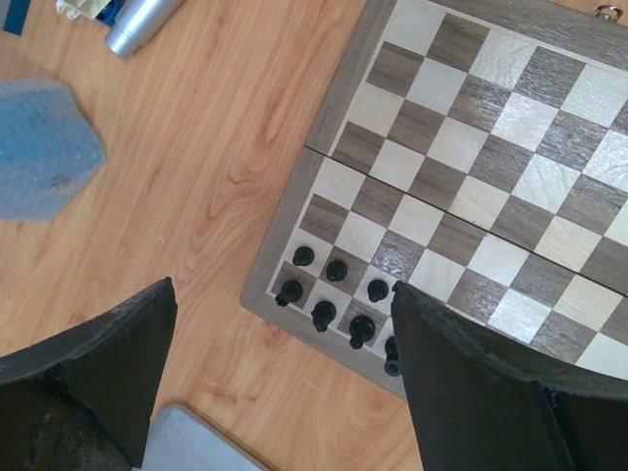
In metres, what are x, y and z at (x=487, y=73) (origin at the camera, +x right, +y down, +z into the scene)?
(0.114, -0.107, 0.287)

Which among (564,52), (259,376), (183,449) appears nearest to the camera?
(564,52)

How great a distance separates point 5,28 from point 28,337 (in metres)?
0.33

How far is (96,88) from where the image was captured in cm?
39.5

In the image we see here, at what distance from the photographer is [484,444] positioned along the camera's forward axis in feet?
0.27

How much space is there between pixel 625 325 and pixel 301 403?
25.4cm

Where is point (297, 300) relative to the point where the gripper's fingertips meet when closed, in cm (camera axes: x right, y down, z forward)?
(-0.2, 3.3, 19.1)

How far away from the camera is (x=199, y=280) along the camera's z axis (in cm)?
39.4

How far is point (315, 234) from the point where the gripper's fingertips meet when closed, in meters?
0.18

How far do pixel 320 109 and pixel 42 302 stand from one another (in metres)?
0.37

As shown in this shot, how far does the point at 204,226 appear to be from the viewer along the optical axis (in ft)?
1.26

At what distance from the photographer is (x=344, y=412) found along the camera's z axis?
37.4 centimetres

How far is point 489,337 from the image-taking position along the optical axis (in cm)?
9.9

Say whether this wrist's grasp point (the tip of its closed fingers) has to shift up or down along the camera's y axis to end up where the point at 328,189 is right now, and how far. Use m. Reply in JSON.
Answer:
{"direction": "up", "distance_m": 0.053}

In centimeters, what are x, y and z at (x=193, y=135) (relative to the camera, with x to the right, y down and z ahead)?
(-10.8, -8.9, 37.5)

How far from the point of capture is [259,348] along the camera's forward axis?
15.27 inches

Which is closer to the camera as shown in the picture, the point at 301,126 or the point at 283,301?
the point at 283,301

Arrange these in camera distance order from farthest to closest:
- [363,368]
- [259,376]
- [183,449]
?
[183,449]
[259,376]
[363,368]

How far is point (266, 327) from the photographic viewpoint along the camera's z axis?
38.3 centimetres

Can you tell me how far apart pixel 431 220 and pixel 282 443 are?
0.25m

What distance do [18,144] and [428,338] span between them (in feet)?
1.16

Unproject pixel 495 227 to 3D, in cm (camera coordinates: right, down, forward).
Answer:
(12.3, -0.6, 29.8)

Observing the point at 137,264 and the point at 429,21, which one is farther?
the point at 137,264

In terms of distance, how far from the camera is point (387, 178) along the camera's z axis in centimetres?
31.2

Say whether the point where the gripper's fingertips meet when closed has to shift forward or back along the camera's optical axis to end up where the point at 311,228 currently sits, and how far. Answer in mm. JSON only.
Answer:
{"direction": "forward", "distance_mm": 183}

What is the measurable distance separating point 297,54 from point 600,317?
289mm

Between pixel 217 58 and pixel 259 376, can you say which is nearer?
pixel 217 58
